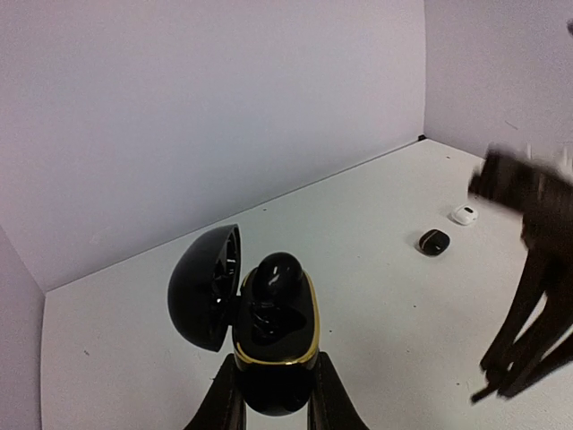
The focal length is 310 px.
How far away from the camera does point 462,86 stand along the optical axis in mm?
735

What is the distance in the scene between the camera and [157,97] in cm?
47.2

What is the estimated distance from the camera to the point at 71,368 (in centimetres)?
32.9

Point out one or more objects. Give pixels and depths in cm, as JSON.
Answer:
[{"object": "black charging case", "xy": [273, 345], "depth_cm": 6.9}]

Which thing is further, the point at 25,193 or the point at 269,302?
the point at 25,193

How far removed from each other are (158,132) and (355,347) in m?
0.46

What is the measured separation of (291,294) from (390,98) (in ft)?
2.74

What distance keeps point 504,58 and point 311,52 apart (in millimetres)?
534

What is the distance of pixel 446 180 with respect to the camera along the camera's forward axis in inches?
25.69

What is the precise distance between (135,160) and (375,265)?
0.45 meters

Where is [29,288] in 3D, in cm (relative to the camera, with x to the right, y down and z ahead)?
(-45.9, 14.6, 42.1)

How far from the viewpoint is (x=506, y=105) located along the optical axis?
640 mm

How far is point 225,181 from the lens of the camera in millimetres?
616

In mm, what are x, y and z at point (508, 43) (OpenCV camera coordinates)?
(601, -433, 551)

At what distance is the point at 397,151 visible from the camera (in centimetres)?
82.1

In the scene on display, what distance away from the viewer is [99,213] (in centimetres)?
50.0

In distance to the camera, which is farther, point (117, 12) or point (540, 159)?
point (540, 159)

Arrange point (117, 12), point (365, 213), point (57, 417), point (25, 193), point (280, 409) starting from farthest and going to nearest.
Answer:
point (365, 213)
point (25, 193)
point (117, 12)
point (57, 417)
point (280, 409)
